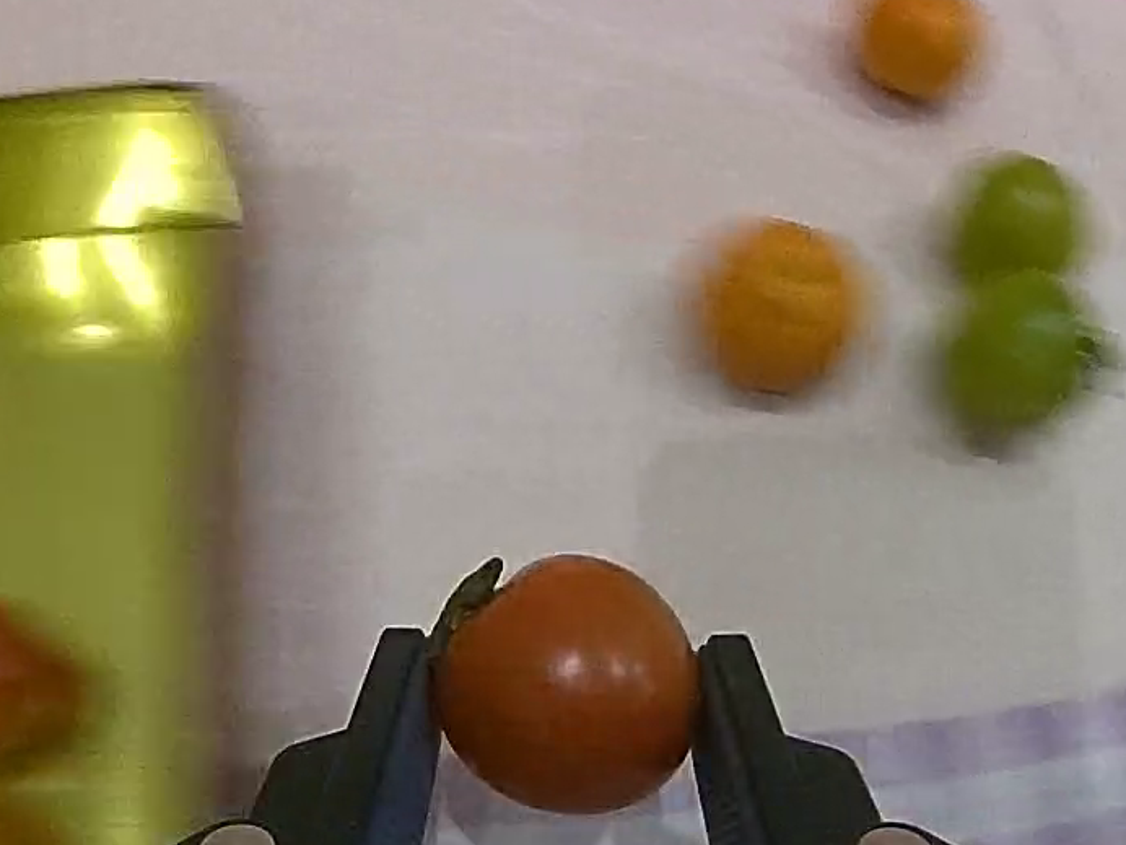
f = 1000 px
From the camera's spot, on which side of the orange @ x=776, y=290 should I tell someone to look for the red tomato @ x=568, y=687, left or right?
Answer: left
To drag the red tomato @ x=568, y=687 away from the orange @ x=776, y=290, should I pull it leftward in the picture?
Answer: yes
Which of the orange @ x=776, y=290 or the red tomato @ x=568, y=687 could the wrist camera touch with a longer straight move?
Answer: the orange
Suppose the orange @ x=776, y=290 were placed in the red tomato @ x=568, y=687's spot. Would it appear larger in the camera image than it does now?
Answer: yes
